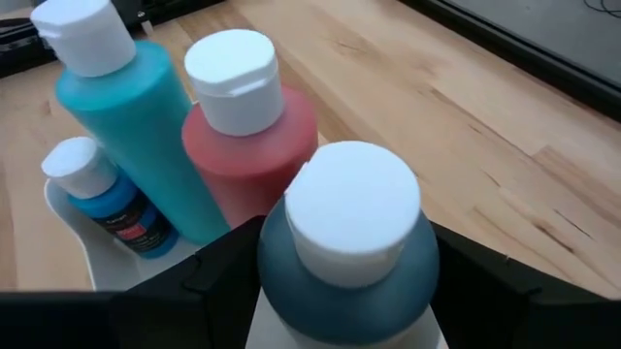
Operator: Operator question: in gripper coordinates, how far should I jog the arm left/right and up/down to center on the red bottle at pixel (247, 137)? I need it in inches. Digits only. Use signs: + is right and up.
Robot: [-1.2, 1.2]
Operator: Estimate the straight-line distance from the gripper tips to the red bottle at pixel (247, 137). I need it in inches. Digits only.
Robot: 1.7
